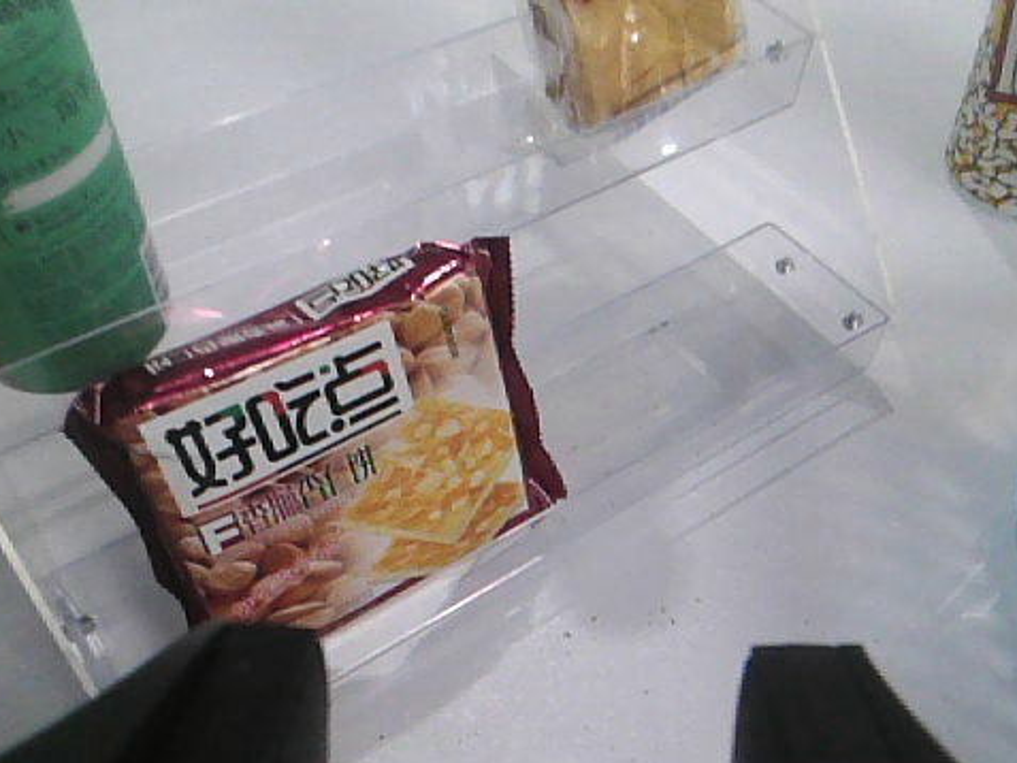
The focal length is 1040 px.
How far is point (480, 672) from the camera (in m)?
0.385
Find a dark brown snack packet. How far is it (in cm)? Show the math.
Location: (329, 448)
Opposite edges: (144, 535), (521, 370)
Size in the image = √((521 - 144)² + (535 - 370)²) = 412 px
Physical size ≈ 13.6 cm
Distance = focal length · physical size / size in the image = 1040 · 13.6 / 412 = 34.3 cm
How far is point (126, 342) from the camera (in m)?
0.316
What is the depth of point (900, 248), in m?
0.532
